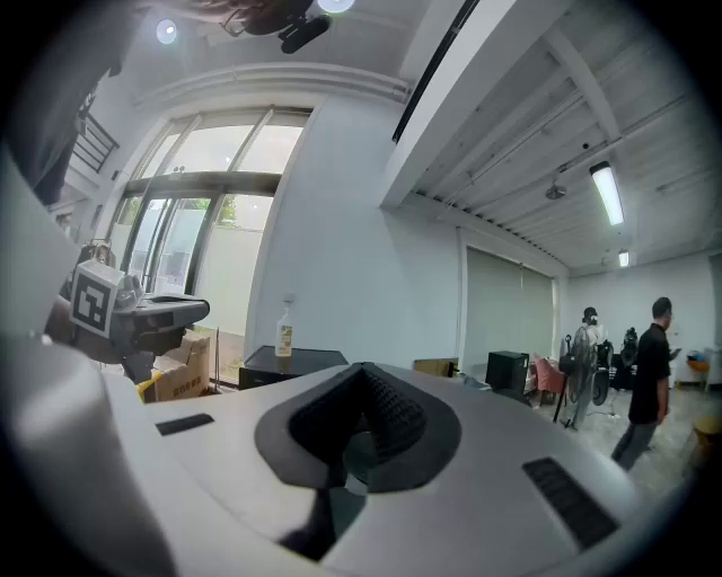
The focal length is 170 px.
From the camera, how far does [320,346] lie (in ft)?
5.21

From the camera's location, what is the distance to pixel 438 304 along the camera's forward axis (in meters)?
1.96

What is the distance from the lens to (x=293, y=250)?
165.7 centimetres

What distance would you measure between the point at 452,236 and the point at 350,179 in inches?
61.11

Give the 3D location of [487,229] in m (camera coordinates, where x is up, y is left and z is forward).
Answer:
(0.804, -1.860, 2.205)

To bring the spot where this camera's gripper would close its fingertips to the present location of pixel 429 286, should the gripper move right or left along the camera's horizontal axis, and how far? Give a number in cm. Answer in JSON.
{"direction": "right", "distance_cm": 77.3}

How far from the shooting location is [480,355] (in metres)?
2.21

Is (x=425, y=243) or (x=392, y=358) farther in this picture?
(x=425, y=243)

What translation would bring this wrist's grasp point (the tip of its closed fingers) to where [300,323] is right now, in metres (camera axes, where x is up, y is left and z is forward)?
(-0.351, 0.615, 1.469)

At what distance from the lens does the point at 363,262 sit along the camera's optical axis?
1.81 meters

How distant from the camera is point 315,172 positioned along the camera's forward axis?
1.83m

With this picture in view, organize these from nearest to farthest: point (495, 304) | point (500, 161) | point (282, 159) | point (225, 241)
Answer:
point (500, 161) → point (225, 241) → point (282, 159) → point (495, 304)

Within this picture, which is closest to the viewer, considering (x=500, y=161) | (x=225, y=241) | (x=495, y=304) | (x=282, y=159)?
(x=500, y=161)

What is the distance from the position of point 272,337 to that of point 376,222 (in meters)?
1.65

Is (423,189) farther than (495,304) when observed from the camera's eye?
No

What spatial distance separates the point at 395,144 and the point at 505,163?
1.65 meters

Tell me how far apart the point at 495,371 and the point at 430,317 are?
124.0 centimetres

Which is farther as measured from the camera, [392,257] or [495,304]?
[495,304]

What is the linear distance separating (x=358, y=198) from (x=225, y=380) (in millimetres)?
2680

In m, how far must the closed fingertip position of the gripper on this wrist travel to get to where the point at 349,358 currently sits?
1.69

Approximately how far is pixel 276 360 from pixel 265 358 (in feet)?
0.22

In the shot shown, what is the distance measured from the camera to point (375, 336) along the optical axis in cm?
172.7

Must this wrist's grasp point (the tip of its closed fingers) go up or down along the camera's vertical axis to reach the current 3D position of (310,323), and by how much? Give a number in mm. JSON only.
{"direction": "down", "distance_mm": 353}

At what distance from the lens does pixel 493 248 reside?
241.4cm

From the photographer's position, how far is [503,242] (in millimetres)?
2337

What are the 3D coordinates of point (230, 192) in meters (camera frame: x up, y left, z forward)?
(1.278, 1.895, 1.886)

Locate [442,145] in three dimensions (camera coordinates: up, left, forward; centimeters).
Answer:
(101.7, -58.0, 100.8)
